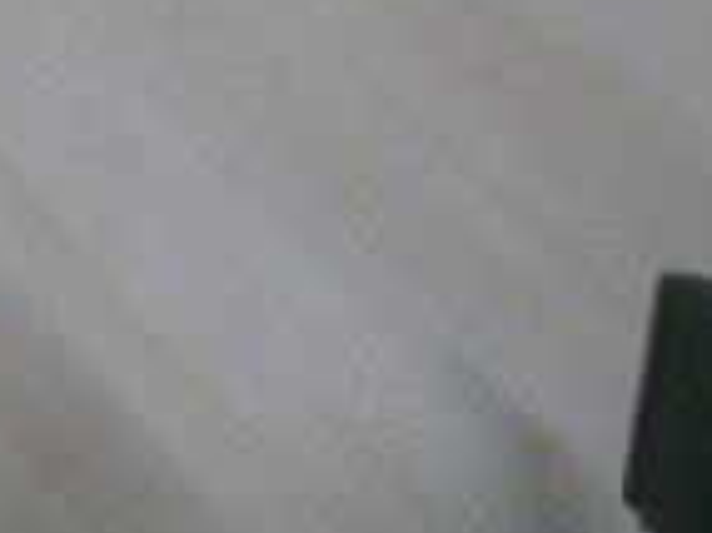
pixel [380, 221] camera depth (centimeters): 13
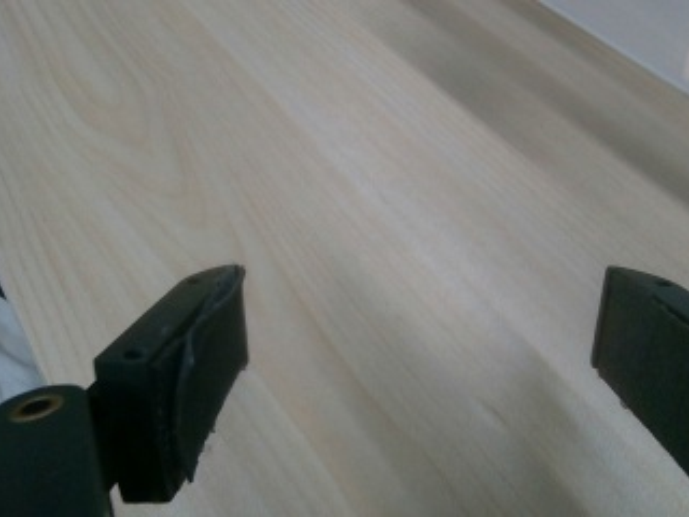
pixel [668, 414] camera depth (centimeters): 7
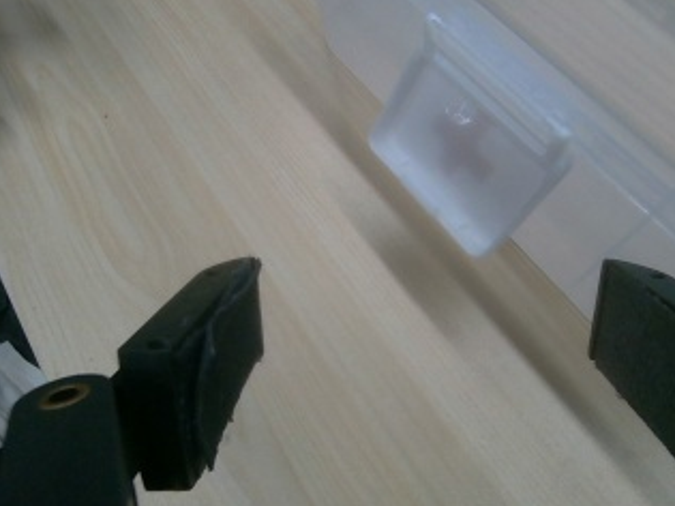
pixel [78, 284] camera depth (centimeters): 24
